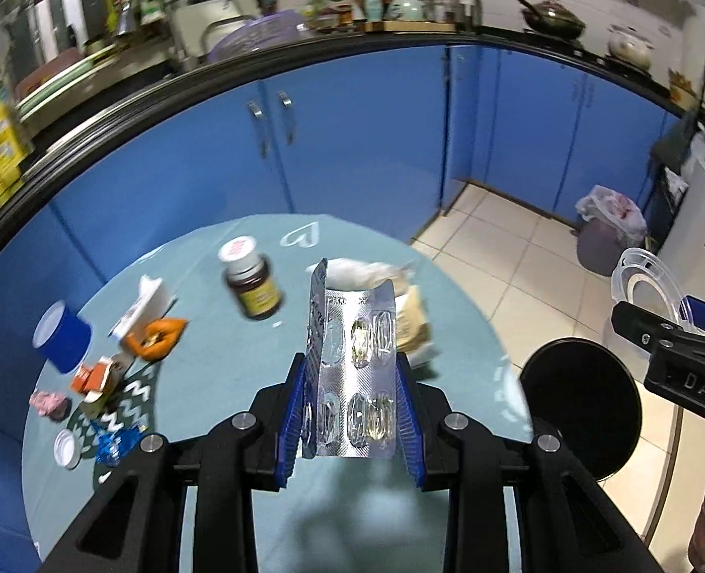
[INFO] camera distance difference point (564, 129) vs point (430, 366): 713 mm
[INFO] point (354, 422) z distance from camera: 111 mm
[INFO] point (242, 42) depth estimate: 492 mm
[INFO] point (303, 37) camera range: 585 mm
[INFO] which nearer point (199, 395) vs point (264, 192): point (199, 395)
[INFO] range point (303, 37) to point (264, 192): 453 mm
